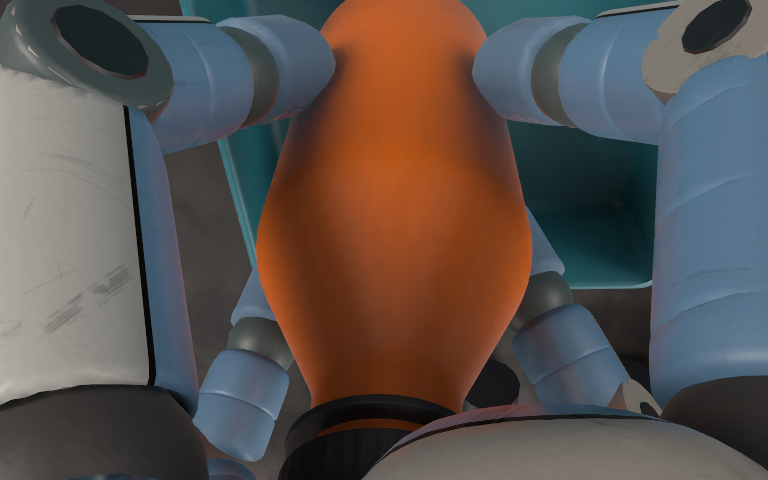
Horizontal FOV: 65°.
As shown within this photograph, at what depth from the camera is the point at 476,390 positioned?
0.31 m

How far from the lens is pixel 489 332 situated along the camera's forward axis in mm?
103

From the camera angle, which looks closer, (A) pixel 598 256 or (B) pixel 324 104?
(B) pixel 324 104

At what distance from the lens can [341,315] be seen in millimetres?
94

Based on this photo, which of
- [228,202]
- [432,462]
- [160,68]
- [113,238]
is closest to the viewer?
[432,462]

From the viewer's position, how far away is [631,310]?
0.30 m

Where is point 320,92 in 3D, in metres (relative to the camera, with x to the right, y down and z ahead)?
(-0.014, -0.032, 0.132)

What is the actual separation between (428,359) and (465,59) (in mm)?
80

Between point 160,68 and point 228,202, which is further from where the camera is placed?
point 228,202

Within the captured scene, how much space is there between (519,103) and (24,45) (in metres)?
0.09

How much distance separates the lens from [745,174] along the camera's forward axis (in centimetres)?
6.1

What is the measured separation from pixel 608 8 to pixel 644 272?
93 millimetres

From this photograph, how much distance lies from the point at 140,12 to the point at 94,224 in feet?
0.58

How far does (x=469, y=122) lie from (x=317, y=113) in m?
0.03

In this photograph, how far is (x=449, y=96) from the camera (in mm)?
122

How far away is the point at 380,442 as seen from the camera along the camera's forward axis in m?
0.08

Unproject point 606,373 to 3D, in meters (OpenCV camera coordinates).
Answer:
(0.051, 0.030, 0.137)

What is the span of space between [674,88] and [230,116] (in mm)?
68

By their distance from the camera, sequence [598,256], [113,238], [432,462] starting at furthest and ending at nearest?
[598,256] → [113,238] → [432,462]

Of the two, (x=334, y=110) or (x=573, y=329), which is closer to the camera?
(x=334, y=110)

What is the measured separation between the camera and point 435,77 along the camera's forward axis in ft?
0.42

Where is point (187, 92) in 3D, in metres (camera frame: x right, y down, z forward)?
(-0.030, -0.022, 0.091)

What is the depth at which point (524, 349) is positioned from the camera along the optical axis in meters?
0.15
